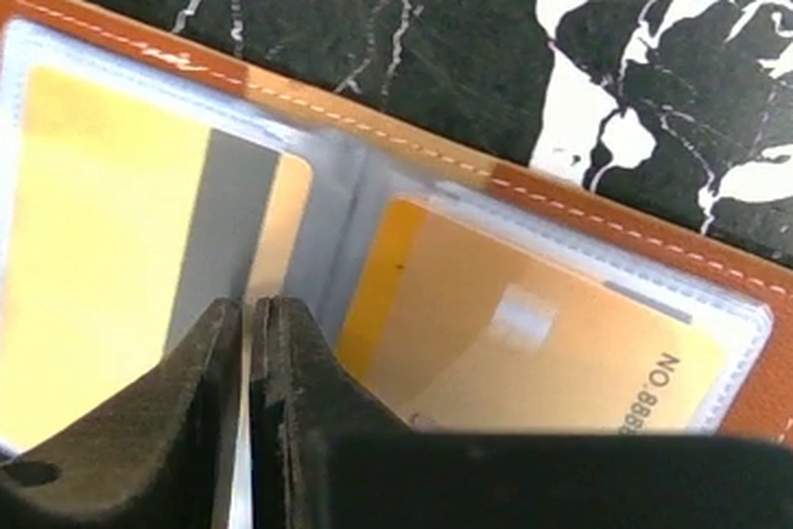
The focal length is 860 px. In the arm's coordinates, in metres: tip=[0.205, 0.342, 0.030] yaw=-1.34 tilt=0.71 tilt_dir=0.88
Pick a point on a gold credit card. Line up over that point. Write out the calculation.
Gold credit card: at (470, 333)
Where the gripper would land: (266, 297)
Offset right in the picture ≈ 0.036 m
Offset up in the picture ≈ 0.001 m
Picture right, in the arm's axes = (cos(yaw), sin(yaw)) = (cos(-1.34), sin(-1.34)) = (0.229, -0.973)
Picture up, in the arm's axes = (-sin(yaw), cos(yaw)) = (0.973, 0.229)
Move = offset right · picture right + offset up · picture up = 0.036 · (0.229, -0.973) + 0.001 · (0.973, 0.229) = (0.009, -0.035) m
Target = tip + move = (0.205, 0.342) + (0.009, -0.035) = (0.214, 0.307) m
Length of the move = √(0.009² + (-0.035)²) = 0.036 m
Lined up to begin with (within 0.02 m)? 0.036 ≥ 0.02, so no
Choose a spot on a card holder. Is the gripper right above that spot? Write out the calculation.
Card holder: at (149, 175)
Where the gripper would land: (266, 297)
Offset right in the picture ≈ -0.024 m
Offset up in the picture ≈ 0.020 m
Picture right, in the arm's axes = (cos(yaw), sin(yaw)) = (cos(-1.34), sin(-1.34)) = (0.229, -0.973)
Picture up, in the arm's axes = (-sin(yaw), cos(yaw)) = (0.973, 0.229)
Move = offset right · picture right + offset up · picture up = -0.024 · (0.229, -0.973) + 0.020 · (0.973, 0.229) = (0.014, 0.028) m
Target = tip + move = (0.205, 0.342) + (0.014, 0.028) = (0.219, 0.370) m
Length of the move = √(0.014² + 0.028²) = 0.031 m
Lined up (within 0.02 m)? 0.031 ≥ 0.02, so no
